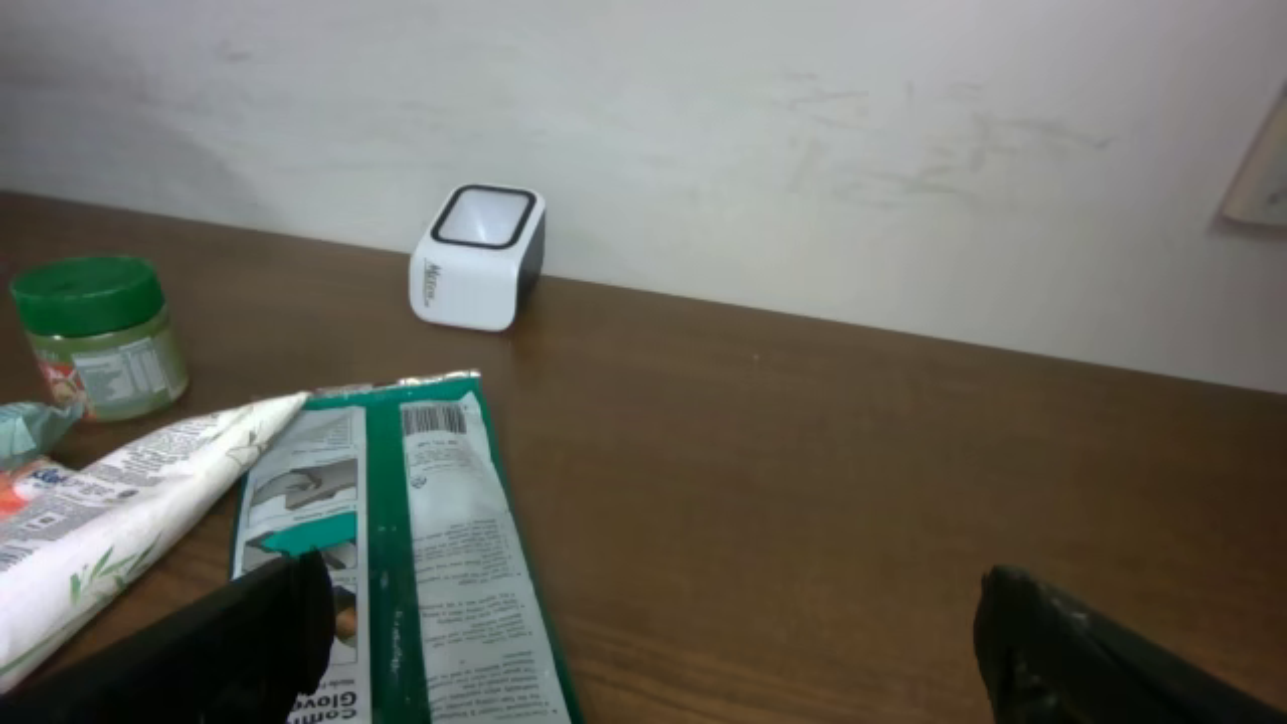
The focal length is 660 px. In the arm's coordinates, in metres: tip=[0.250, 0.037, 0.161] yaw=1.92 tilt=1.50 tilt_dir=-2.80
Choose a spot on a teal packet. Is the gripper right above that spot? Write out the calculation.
Teal packet: at (373, 489)
Going straight down, the gripper lands: below the picture
Offset right in the picture: about -0.127 m
Offset up in the picture: about 0.200 m
Picture right, in the arm's axes = (cos(yaw), sin(yaw)) = (cos(1.92), sin(1.92)) = (-0.342, 0.940)
Picture up, in the arm's axes = (-sin(yaw), cos(yaw)) = (-0.940, -0.342)
Move = offset right * picture right + offset up * picture up = -0.127 * (-0.342, 0.940) + 0.200 * (-0.940, -0.342) = (-0.145, -0.188) m
New position = tip + move = (0.250, 0.037) + (-0.145, -0.188) = (0.105, -0.151) m
Length of the move = sqrt((-0.145)^2 + (-0.188)^2) = 0.237 m
Lined up (within 0.02 m)? 0.237 >= 0.02, so no
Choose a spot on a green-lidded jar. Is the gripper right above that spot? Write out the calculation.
Green-lidded jar: at (91, 300)
Going straight down, the gripper lands: below the picture
Offset right in the picture: about -0.300 m
Offset up in the picture: about 0.264 m
Picture right, in the arm's axes = (cos(yaw), sin(yaw)) = (cos(1.92), sin(1.92)) = (-0.342, 0.940)
Picture up, in the arm's axes = (-sin(yaw), cos(yaw)) = (-0.940, -0.342)
Move = offset right * picture right + offset up * picture up = -0.300 * (-0.342, 0.940) + 0.264 * (-0.940, -0.342) = (-0.146, -0.372) m
New position = tip + move = (0.250, 0.037) + (-0.146, -0.372) = (0.104, -0.335) m
Length of the move = sqrt((-0.146)^2 + (-0.372)^2) = 0.400 m
Lined up (within 0.02 m)? 0.400 >= 0.02, so no
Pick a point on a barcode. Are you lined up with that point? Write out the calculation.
Barcode: at (427, 419)
Going straight down, the gripper lands: below the picture
Offset right in the picture: about -0.119 m
Offset up in the picture: about 0.267 m
Picture right, in the arm's axes = (cos(yaw), sin(yaw)) = (cos(1.92), sin(1.92)) = (-0.342, 0.940)
Picture up, in the arm's axes = (-sin(yaw), cos(yaw)) = (-0.940, -0.342)
Move = offset right * picture right + offset up * picture up = -0.119 * (-0.342, 0.940) + 0.267 * (-0.940, -0.342) = (-0.210, -0.203) m
New position = tip + move = (0.250, 0.037) + (-0.210, -0.203) = (0.040, -0.166) m
Length of the move = sqrt((-0.210)^2 + (-0.203)^2) = 0.292 m
Lined up (within 0.02 m)? 0.292 >= 0.02, so no
